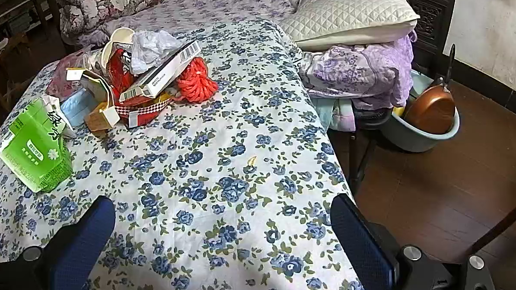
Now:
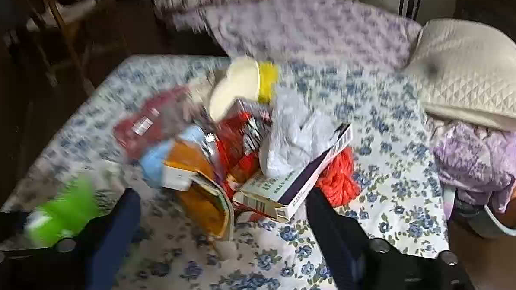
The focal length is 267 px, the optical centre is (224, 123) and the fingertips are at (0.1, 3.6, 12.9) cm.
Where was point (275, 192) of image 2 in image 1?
[141, 82]
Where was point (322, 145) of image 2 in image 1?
[163, 44]
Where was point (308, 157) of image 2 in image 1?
[157, 54]
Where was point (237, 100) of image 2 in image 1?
[114, 44]
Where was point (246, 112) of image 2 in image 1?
[120, 48]
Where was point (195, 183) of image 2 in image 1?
[83, 77]
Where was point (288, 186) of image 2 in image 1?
[148, 76]
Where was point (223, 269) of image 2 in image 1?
[126, 158]
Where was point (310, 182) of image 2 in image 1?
[164, 72]
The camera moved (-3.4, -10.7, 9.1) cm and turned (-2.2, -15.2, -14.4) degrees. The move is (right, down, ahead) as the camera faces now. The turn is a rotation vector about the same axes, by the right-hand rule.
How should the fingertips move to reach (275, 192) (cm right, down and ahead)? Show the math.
Match in image 1: (141, 82)
Lens distortion: small
Without the rotation = (141, 82) rotated by (2.2, 15.2, 14.4) degrees = (227, 63)
Shift in y = 63 - 192 = -129 px
Pixels from centre = 63 - 123 = -60 px
Depth = (focal length * move down - pixels from centre * move ahead) / shift = (267 * (-10.7) - (-60) * 9.1) / (-129) = (-2856.9 - (-546)) / (-129) = -2310.9 / (-129) = 17.9 cm
Right of the camera ~ 3.5 cm
Down from the camera ~ 4.9 cm
Offset = (right, down, depth) - fingertips = (3.5, 4.9, 17.9) - (0.1, 3.6, 12.9) = (3.4, 1.3, 5.0) cm
Is that point where the fingertips would close? no
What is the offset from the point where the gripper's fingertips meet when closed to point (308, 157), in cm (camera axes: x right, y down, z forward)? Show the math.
Match in image 1: (157, 54)
Lens distortion: small
Without the rotation = (157, 54) rotated by (2.2, 15.2, 14.4) degrees = (248, 39)
Shift in y = 39 - 157 = -118 px
Pixels from centre = 39 - 123 = -84 px
Depth = (focal length * move down - pixels from centre * move ahead) / shift = (267 * (-10.7) - (-84) * 9.1) / (-118) = (-2856.9 - (-764.4)) / (-118) = -2092.5 / (-118) = 17.7 cm
Right of the camera ~ 5.8 cm
Down from the camera ~ 2.4 cm
Offset = (right, down, depth) - fingertips = (5.8, 2.4, 17.7) - (0.1, 3.6, 12.9) = (5.7, -1.2, 4.8) cm
Is that point where the fingertips would close? no
